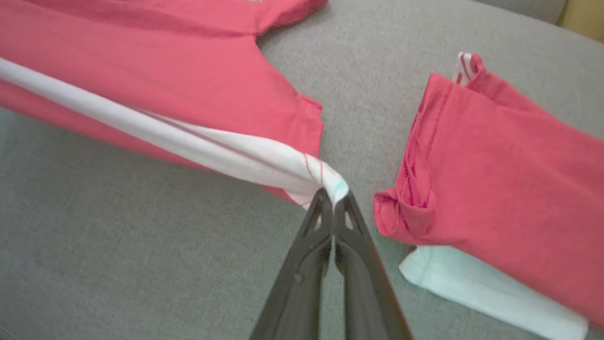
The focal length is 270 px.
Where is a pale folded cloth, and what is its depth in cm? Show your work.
Pixel: (489, 295)
Opposite edges: (408, 254), (586, 334)
Span in the image = √((586 − 408)² + (334 − 254)²) = 195 px
True span ≈ 13.7 cm
Distance from the camera = focal length × true span ÷ span in the image = 270 × 13.7 ÷ 195 = 19.0 cm
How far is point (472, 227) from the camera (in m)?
0.20
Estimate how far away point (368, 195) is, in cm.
21.9
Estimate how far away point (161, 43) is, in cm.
23.3
